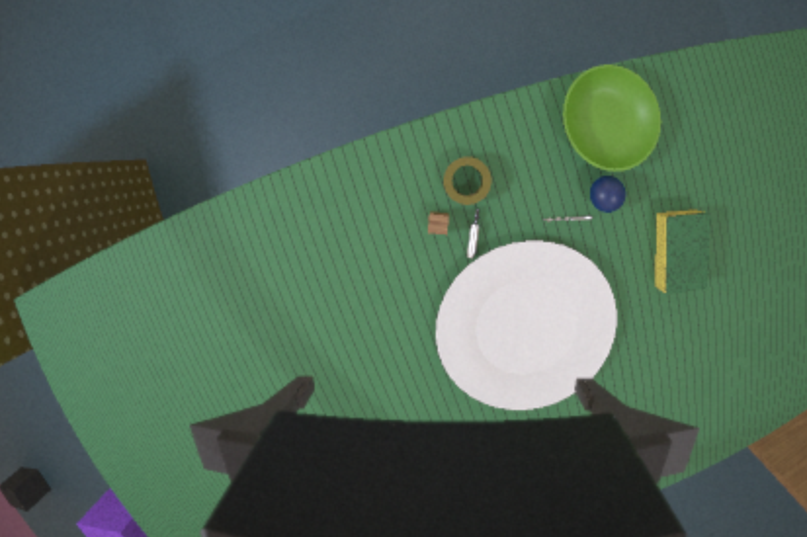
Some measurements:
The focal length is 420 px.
Q1. With a tolerance of 40 mm, is the gripper pointed at the roll of tape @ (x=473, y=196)?
(A) No
(B) Yes
A1. A

Q2. quick check: the ball left or right of the tool tip
(A) right
(B) left
A2. A

Q3. how far to strafe and how far to raise or lower to aim at the block @ (x=438, y=223)
(Unit: mm)
A3. 7 mm left / 20 mm up.

Q4. whats the distance to the sponge @ (x=682, y=250) from the gripper fingers
(A) 381 mm
(B) 177 mm
A4. A

Q5. How should the jaws travel relative to themselves to get to the bowl @ (x=612, y=118)?
(A) 184 mm left / 136 mm down / 301 mm forward
(B) 184 mm right / 136 mm down / 301 mm forward
(C) 184 mm right / 136 mm up / 301 mm forward
(D) 184 mm left / 136 mm up / 301 mm forward
A5. C

Q6. Is the plate @ (x=526, y=325) to your left, gripper-wise?
(A) Yes
(B) No
A6. B

Q7. The ball: still ahead of the fingertips after they advance 100 mm in the direction they face?
(A) No
(B) Yes
A7. B

